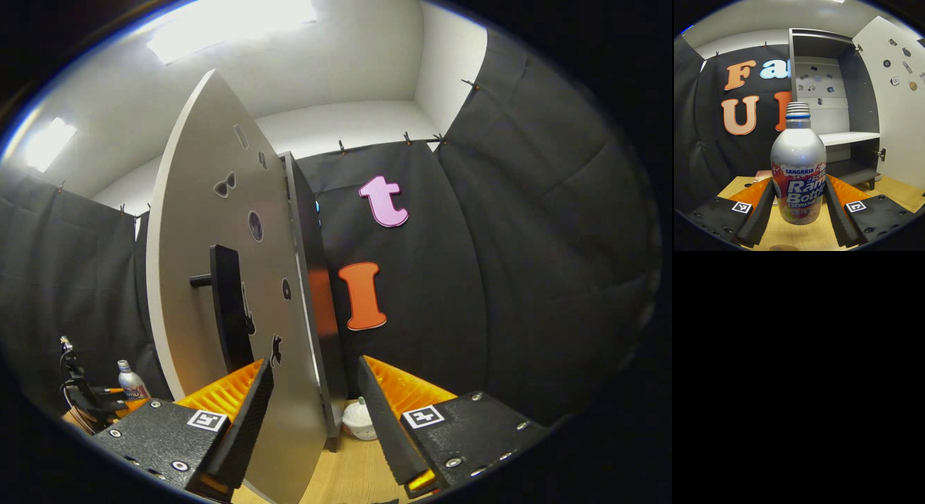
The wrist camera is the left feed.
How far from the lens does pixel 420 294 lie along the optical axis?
77.7 cm

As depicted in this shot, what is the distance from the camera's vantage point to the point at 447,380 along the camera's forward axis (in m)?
0.656

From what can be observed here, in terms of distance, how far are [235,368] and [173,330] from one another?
46 millimetres

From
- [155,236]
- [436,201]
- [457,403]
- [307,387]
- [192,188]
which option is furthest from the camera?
[436,201]

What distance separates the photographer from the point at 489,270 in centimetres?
71.5

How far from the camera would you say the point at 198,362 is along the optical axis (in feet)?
0.335

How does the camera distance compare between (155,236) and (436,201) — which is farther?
(436,201)

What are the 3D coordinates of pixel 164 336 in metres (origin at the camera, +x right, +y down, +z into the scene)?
(-0.089, 0.051, 0.085)

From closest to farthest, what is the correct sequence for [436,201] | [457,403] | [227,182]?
[457,403]
[227,182]
[436,201]

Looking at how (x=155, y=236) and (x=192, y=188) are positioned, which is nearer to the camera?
(x=155, y=236)

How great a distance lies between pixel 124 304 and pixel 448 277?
1388 millimetres

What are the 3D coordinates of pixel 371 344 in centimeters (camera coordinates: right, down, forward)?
(13.7, 38.0, 75.7)

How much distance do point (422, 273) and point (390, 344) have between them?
0.315 metres

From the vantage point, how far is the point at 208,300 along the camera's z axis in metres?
0.134

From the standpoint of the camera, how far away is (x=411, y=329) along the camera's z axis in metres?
0.750

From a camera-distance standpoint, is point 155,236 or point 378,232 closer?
point 155,236

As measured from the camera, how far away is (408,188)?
2.912 ft

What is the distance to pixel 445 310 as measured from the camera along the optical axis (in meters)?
0.741

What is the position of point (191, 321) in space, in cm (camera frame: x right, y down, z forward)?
(-8.7, 4.9, 11.1)

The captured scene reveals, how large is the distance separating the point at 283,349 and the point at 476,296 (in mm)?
774

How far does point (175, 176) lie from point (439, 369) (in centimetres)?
94.1

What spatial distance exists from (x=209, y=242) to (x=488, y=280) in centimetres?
89.1

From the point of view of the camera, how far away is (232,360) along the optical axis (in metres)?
0.109
